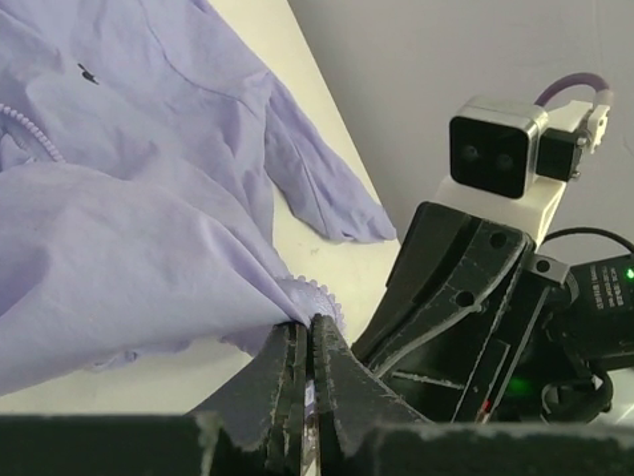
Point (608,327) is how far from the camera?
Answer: The depth is 11.2 inches.
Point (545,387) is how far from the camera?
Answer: The depth is 12.8 inches.
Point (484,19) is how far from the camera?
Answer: The depth is 24.9 inches.
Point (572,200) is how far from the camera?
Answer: The depth is 25.4 inches.
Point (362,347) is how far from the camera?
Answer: The depth is 8.3 inches.
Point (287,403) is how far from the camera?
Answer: The depth is 3.3 inches.
